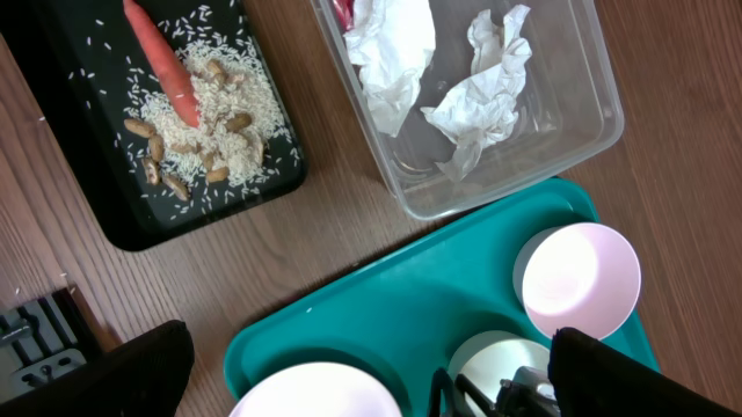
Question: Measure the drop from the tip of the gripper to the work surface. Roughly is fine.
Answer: The tips are 28 cm up.

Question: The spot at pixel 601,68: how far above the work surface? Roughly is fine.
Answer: It's 10 cm up.

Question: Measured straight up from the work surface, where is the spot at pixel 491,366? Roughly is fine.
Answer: It's 3 cm up.

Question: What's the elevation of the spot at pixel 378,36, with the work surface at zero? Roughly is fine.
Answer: Its height is 5 cm.

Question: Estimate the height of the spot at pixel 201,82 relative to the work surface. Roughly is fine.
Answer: Its height is 2 cm.

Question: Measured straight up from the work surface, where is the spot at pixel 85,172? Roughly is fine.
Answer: Its height is 2 cm.

